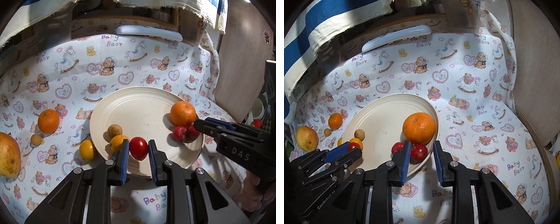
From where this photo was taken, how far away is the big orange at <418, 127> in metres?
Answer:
0.142
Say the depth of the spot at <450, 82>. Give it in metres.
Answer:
0.216
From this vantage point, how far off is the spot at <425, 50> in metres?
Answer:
0.176
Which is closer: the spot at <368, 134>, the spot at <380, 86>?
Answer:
spot at <368, 134>
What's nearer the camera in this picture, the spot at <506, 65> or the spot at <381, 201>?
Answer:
spot at <381, 201>
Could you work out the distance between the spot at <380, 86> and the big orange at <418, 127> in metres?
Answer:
0.149
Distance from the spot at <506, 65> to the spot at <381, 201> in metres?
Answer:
0.330
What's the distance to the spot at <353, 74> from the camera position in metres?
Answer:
0.188
